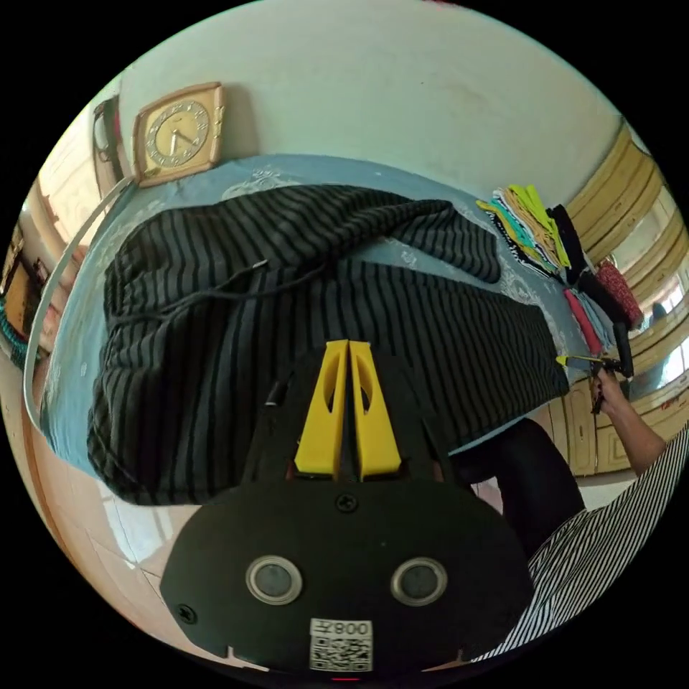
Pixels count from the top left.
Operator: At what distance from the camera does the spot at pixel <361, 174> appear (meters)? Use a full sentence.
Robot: Measured from the camera, the spot at pixel <361, 174> is 0.586 m away.
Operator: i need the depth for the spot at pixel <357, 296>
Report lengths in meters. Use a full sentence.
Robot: The distance between the lens and the spot at pixel <357, 296> is 0.356 m.
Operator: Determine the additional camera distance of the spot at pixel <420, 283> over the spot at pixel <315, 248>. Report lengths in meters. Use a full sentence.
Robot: Relative to the spot at pixel <315, 248>, the spot at pixel <420, 283> is further back by 0.053 m.
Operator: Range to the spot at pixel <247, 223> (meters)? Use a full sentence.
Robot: Seen from the camera, the spot at pixel <247, 223> lies at a depth of 0.338 m.
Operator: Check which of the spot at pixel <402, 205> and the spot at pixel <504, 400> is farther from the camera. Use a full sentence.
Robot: In terms of distance to the camera, between the spot at pixel <402, 205> and the spot at pixel <504, 400> the larger belongs to the spot at pixel <402, 205>.
